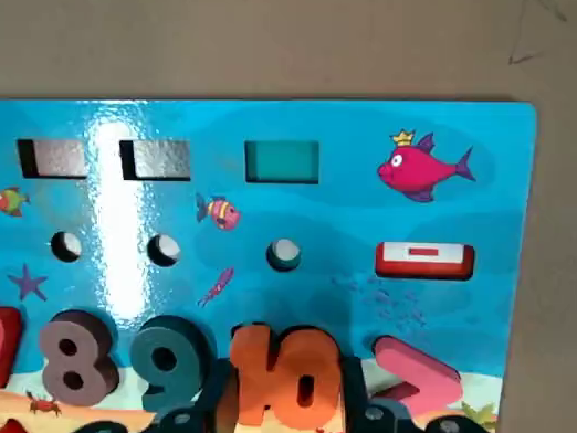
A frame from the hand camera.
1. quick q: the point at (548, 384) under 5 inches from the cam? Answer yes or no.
no
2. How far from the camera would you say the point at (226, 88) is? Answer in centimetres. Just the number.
14.7
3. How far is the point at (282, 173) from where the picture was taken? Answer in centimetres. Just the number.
14.7
